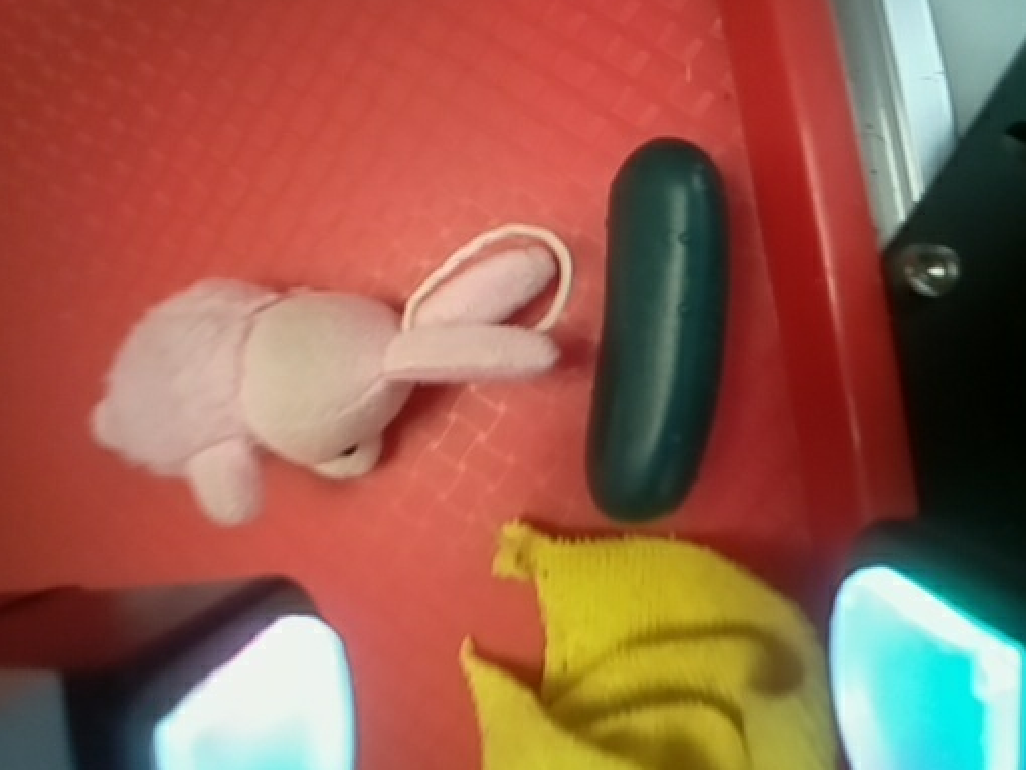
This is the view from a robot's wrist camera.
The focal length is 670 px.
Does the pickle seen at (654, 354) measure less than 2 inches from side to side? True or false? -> true
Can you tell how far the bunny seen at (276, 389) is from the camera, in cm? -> The distance from the camera to the bunny seen at (276, 389) is 12.5 centimetres.
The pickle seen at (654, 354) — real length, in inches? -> The length of the pickle seen at (654, 354) is about 2.8 inches.
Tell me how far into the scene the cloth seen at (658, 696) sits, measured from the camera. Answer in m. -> The cloth seen at (658, 696) has a depth from the camera of 0.133 metres.
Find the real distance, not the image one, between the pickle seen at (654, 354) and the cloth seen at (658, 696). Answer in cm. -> The vector from the pickle seen at (654, 354) to the cloth seen at (658, 696) has a length of 7.0 centimetres.
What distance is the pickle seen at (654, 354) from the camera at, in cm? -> From where the picture was taken, the pickle seen at (654, 354) is about 12.2 centimetres away.
